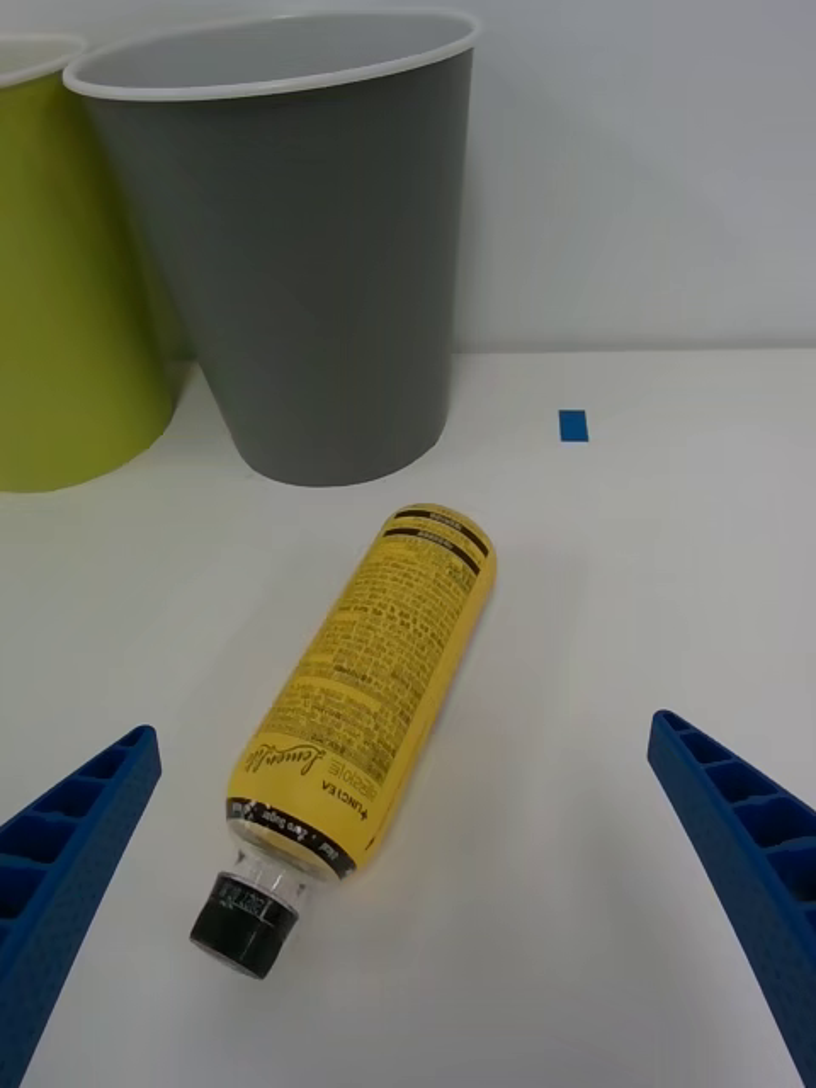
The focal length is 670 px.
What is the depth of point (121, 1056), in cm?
23.0
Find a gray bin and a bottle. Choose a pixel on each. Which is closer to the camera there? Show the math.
Gray bin: pixel (306, 257), depth ≈ 32.2 cm
Bottle: pixel (357, 706), depth ≈ 25.4 cm
Depths: 25.4 < 32.2
Answer: bottle
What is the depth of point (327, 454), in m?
0.420
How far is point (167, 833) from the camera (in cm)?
28.5
